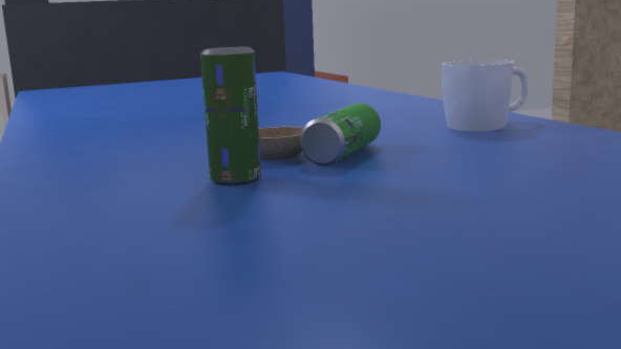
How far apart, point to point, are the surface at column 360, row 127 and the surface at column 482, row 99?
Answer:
approximately 21.8 centimeters
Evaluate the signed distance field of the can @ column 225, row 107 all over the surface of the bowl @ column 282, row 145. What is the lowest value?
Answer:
approximately 5.6 centimeters
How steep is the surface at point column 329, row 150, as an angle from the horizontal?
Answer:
approximately 90°
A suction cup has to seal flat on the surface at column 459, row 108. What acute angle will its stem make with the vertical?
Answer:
approximately 83°
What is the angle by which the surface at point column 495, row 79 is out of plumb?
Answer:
approximately 2°
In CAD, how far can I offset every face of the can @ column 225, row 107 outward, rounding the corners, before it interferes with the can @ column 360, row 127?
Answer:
approximately 6.3 centimeters
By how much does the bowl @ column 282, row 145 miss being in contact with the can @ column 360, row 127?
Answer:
approximately 0.7 centimeters
